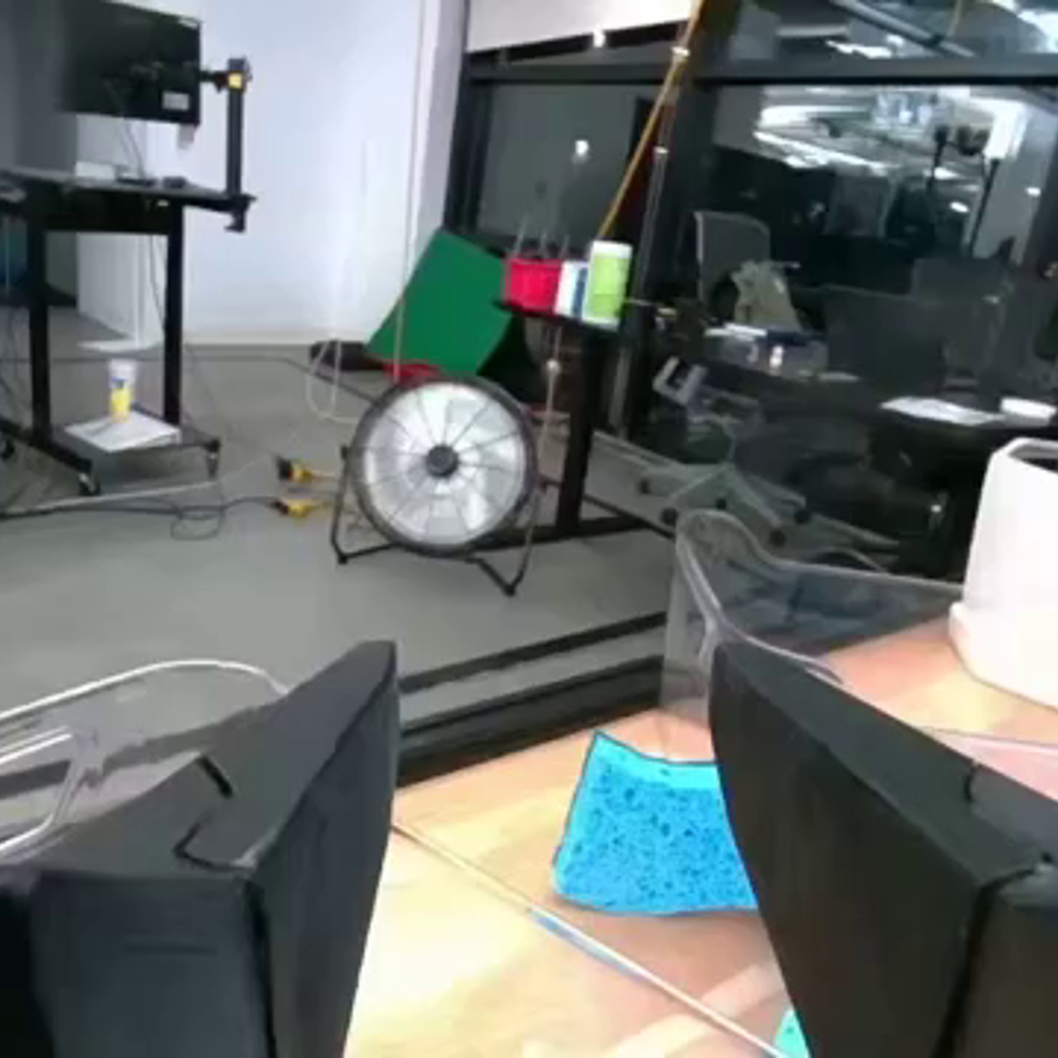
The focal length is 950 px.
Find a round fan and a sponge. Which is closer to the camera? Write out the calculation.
Round fan: at (442, 456), depth ~ 240.5 cm
Sponge: at (645, 853), depth ~ 34.1 cm
Compare the depths: 34.1 < 240.5
Answer: sponge
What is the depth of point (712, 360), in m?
2.307
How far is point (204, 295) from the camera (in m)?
4.164
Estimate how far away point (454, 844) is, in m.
0.372
